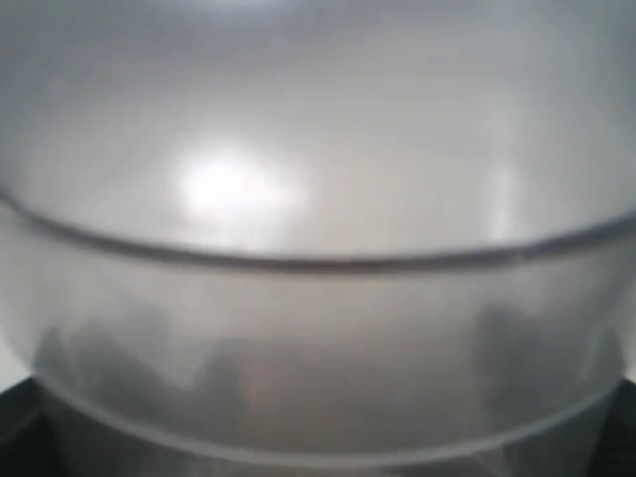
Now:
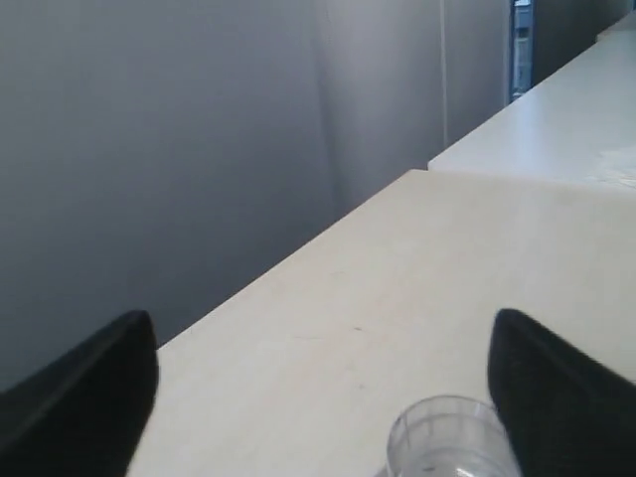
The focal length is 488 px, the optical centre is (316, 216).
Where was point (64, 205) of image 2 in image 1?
out of view
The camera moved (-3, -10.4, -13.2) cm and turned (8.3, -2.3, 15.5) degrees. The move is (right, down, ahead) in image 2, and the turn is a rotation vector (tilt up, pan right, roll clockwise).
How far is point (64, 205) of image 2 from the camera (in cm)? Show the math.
In image 1: out of view, so can't triangulate
Estimated depth ≈ 73.5 cm
